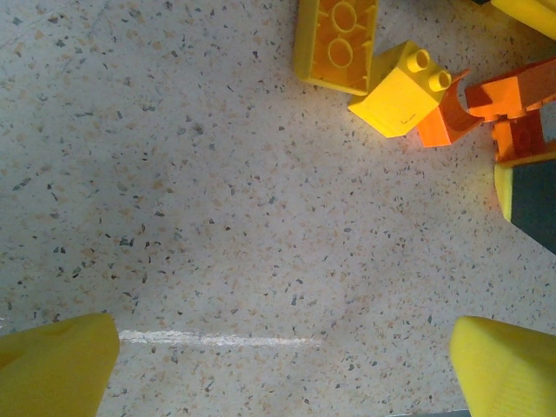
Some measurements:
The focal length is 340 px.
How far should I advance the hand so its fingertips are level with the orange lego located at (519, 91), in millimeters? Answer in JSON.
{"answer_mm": 128}
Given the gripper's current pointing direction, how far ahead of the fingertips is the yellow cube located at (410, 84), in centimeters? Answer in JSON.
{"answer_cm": 10}
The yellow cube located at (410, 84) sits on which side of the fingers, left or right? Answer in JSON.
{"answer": "right"}
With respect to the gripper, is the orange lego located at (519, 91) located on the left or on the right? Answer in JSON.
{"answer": "right"}
